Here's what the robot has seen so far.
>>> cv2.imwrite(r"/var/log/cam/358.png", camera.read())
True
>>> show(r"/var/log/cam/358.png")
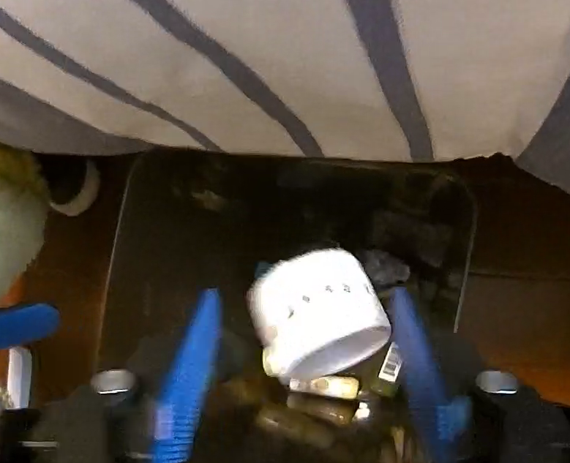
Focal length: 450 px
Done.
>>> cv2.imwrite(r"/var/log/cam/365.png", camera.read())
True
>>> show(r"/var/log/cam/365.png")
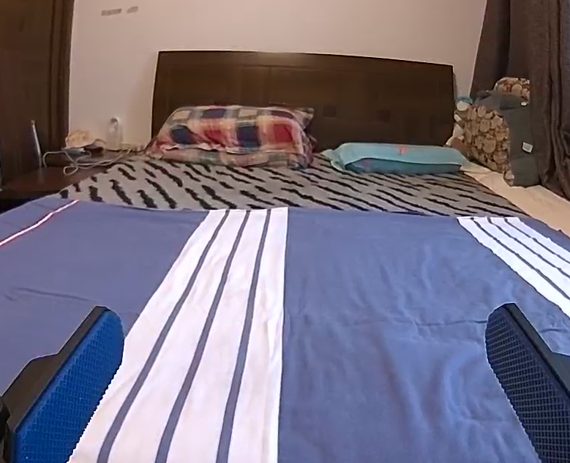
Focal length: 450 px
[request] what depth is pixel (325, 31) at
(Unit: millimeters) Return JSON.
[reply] {"result_mm": 2044}
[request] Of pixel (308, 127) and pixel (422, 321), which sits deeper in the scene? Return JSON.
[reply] {"result": "pixel (308, 127)"}
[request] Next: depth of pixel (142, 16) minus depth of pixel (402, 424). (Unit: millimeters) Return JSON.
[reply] {"result_mm": 1670}
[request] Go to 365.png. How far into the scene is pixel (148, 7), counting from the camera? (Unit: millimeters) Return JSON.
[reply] {"result_mm": 2048}
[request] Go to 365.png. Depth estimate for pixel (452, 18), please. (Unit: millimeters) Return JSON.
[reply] {"result_mm": 1974}
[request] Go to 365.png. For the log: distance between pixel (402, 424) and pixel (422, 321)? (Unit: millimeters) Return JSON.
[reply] {"result_mm": 240}
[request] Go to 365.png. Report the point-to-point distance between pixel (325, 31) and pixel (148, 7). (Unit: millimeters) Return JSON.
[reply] {"result_mm": 928}
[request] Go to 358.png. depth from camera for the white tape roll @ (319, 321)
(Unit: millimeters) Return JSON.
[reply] {"result_mm": 93}
